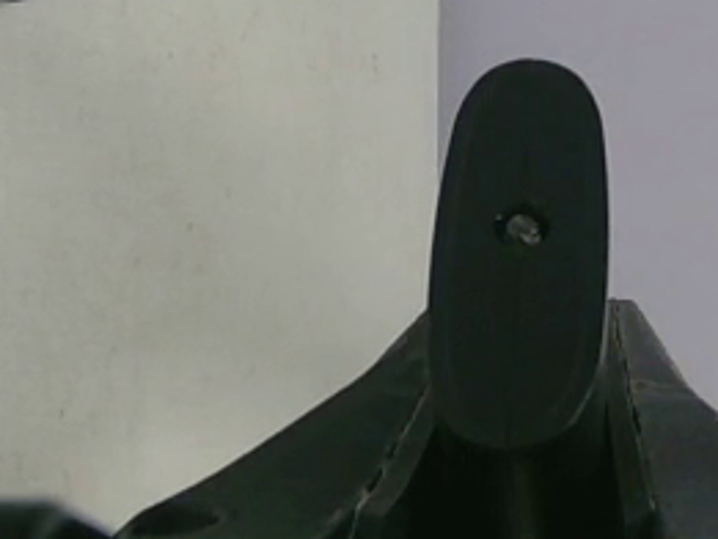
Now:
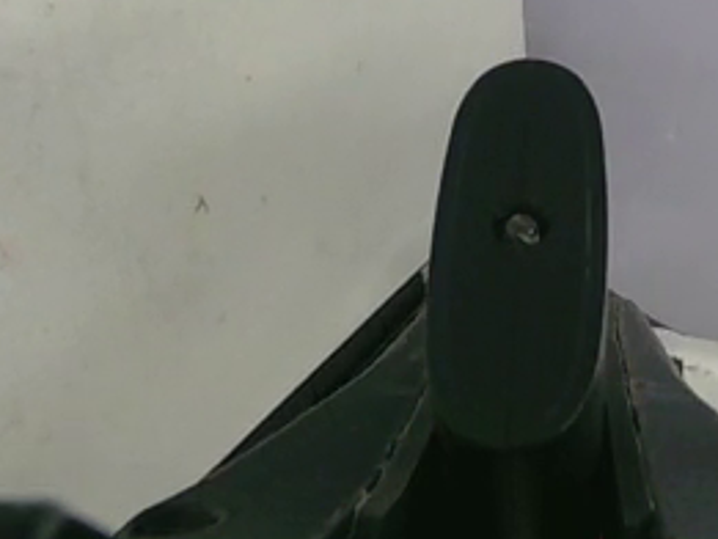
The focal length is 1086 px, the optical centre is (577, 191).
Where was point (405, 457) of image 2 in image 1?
on the gripper
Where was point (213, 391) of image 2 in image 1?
out of view
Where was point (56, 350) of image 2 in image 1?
out of view
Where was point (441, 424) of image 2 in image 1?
on the gripper
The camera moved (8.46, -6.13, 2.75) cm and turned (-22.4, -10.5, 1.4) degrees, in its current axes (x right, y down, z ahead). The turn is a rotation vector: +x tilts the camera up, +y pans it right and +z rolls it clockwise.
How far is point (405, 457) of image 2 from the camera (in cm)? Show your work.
In image 1: it moves with the camera, so can't triangulate
Depth: about 8.8 cm
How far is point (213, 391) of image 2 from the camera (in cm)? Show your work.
In image 1: out of view, so can't triangulate
Depth: about 43.7 cm
